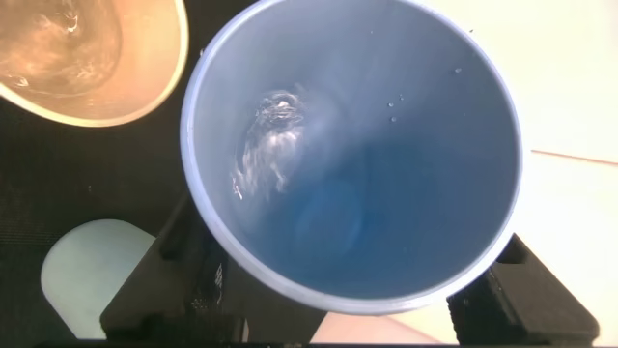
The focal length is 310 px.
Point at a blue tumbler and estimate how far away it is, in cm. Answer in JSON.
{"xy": [352, 154], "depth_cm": 13.3}
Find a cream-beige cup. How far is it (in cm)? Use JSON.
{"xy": [92, 58], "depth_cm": 17.8}
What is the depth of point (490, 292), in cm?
7.2
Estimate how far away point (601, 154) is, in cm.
33.7
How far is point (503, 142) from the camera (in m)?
0.083
